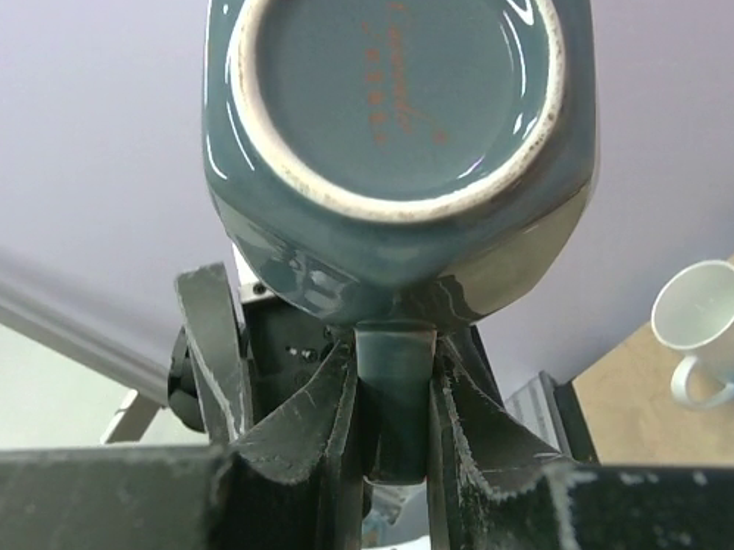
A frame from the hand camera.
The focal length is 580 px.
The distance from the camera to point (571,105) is 7.8 centimetres.
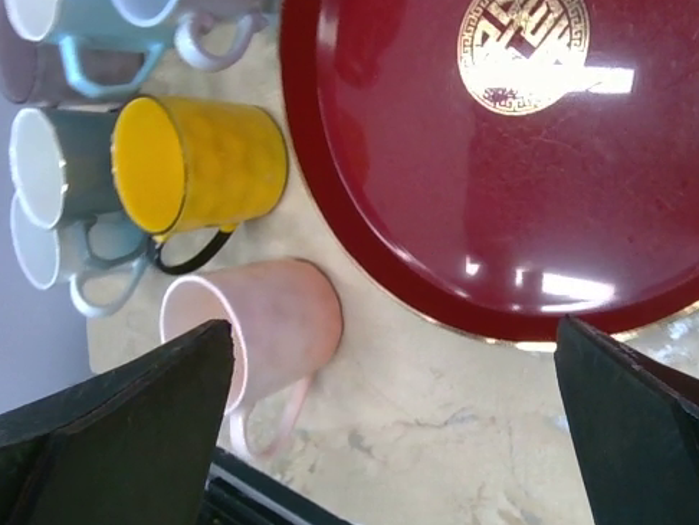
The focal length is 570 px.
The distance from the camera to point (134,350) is 59.4 centimetres.
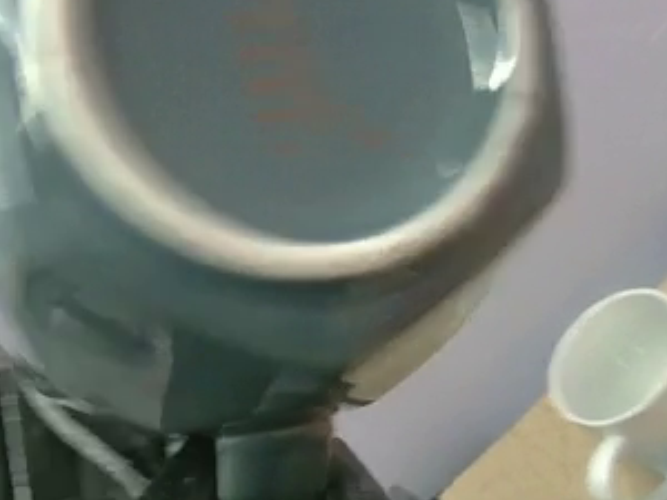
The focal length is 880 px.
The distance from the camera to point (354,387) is 10.4 centimetres.
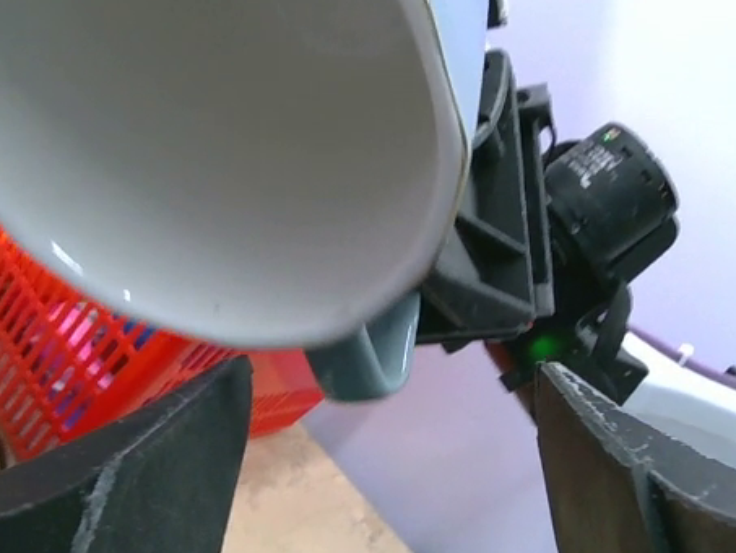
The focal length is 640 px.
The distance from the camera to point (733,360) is 73.8 centimetres.
